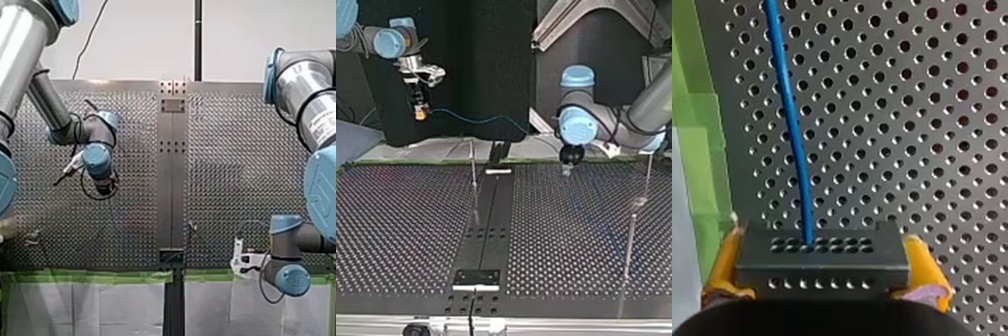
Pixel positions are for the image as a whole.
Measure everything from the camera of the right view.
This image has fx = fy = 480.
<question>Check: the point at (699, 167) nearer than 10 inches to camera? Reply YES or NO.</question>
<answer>NO</answer>
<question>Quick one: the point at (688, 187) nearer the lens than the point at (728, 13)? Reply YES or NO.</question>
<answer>NO</answer>
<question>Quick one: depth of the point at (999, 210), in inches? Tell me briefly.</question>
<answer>Around 15.5 inches.</answer>
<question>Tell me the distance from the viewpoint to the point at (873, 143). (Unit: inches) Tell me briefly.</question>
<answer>Looks like 15.3 inches.</answer>
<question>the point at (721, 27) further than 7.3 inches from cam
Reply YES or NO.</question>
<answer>YES</answer>
